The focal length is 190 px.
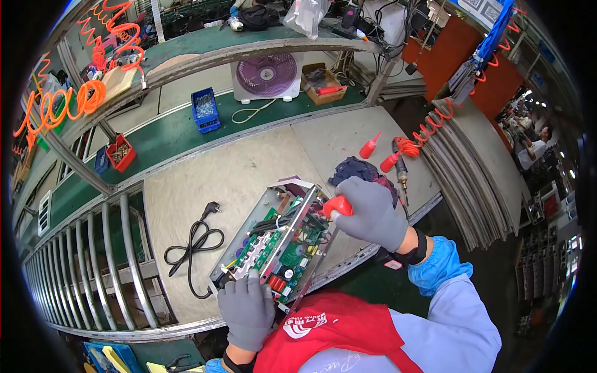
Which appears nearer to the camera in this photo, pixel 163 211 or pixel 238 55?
pixel 238 55

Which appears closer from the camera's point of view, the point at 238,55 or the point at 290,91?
the point at 238,55

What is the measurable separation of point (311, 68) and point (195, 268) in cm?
111.8

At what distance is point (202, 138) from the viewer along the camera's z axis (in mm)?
764

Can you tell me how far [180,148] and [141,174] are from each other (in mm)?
225

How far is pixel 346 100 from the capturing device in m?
0.982

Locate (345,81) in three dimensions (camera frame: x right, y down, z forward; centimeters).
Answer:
(26.5, -59.6, 99.1)

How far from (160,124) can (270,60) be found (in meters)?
0.648

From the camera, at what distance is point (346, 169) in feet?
2.476

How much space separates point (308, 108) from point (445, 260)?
88.1 centimetres

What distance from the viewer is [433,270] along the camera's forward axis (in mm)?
247

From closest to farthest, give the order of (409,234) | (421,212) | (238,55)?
(409,234), (238,55), (421,212)

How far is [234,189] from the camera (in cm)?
67.5

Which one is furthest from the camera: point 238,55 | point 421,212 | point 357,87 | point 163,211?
point 357,87

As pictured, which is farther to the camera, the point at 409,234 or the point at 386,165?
the point at 386,165

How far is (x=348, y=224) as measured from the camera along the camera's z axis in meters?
0.280

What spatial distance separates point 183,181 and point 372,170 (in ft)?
2.520

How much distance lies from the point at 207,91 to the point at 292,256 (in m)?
0.758

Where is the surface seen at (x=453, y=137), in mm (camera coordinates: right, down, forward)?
(692, -202, 638)

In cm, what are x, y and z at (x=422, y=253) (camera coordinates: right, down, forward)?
(20.6, 11.9, 25.6)

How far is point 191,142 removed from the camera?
74.4cm

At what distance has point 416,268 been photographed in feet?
0.927

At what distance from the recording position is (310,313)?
29.9 centimetres
